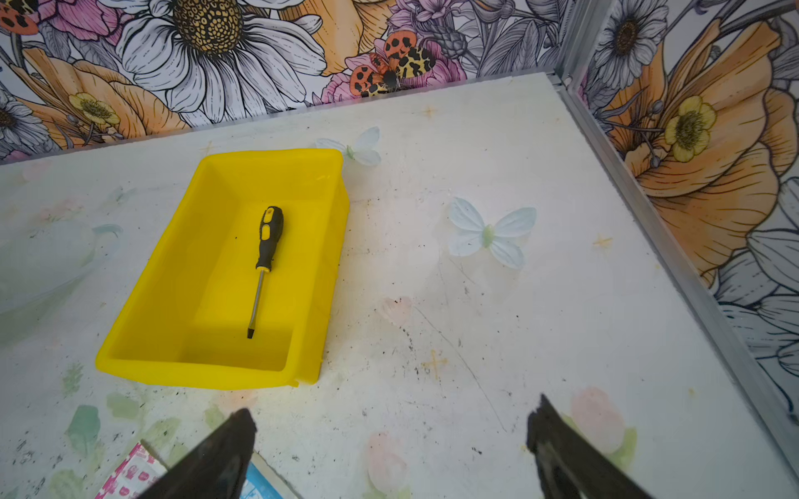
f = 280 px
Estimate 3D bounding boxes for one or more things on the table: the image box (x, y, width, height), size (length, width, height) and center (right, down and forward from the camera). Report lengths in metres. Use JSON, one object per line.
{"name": "yellow plastic bin", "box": [96, 149, 253, 241], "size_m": [0.237, 0.173, 0.074], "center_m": [-0.150, 0.013, 0.294]}

